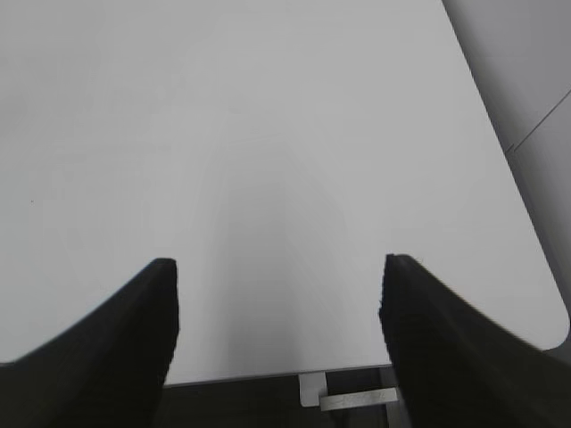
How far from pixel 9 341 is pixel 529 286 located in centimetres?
41.5

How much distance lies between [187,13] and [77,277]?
0.320 m

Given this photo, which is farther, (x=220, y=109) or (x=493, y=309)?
(x=220, y=109)

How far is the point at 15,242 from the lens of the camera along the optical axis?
35.5 centimetres

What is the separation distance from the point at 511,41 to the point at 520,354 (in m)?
0.500

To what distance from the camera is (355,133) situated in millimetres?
444

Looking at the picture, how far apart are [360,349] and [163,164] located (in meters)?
0.235

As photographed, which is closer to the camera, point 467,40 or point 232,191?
point 232,191

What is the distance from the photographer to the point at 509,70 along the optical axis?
1.606 feet

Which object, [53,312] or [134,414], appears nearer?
[134,414]

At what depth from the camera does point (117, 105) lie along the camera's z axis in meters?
0.432

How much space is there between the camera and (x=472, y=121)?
1.527 ft

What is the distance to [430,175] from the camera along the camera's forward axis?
0.427 meters

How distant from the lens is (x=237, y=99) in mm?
450

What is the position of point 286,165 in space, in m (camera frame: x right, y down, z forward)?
(-0.001, -0.031, 0.417)

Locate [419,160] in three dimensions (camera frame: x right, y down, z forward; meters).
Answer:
(0.131, -0.037, 0.435)

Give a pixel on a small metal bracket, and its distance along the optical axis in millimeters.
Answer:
[352,396], 788 millimeters

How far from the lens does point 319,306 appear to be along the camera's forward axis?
0.355m
